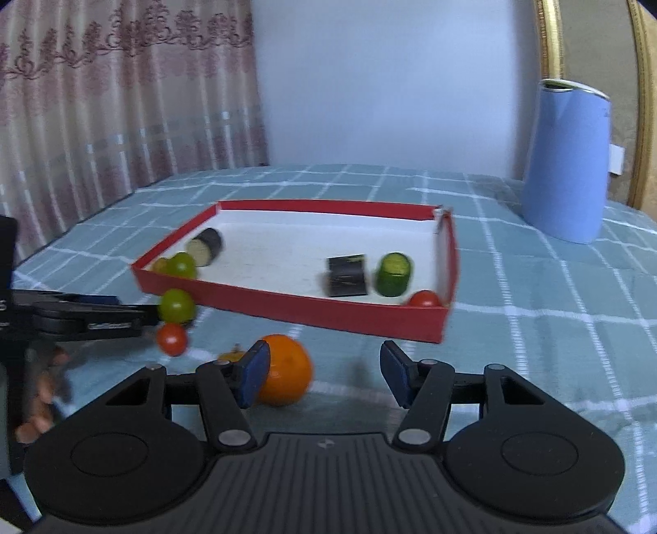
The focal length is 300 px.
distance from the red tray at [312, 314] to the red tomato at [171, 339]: 4 in
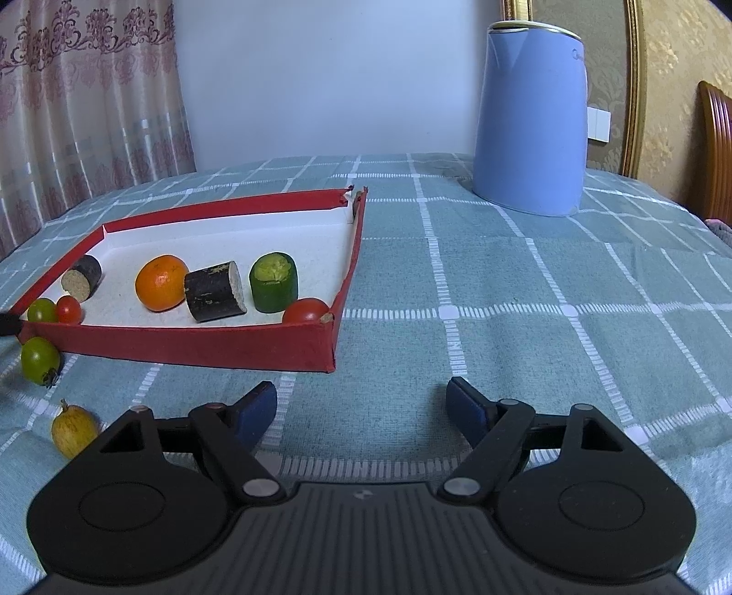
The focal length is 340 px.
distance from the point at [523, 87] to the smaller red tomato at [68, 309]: 19 in
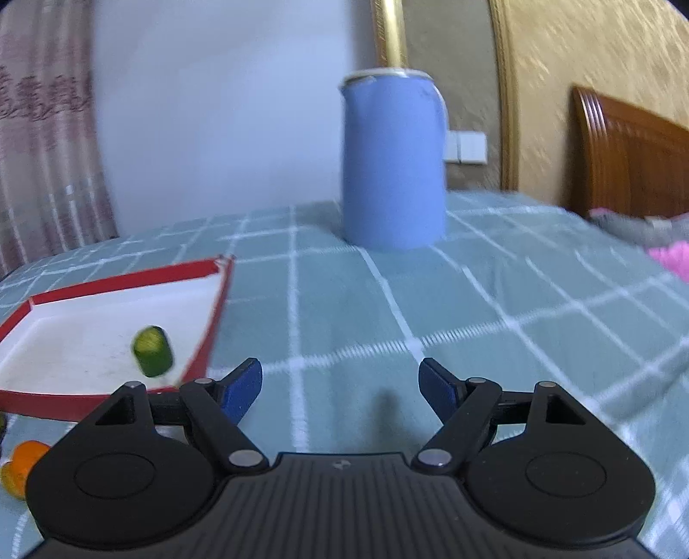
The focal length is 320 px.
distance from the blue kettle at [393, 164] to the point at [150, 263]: 15 in
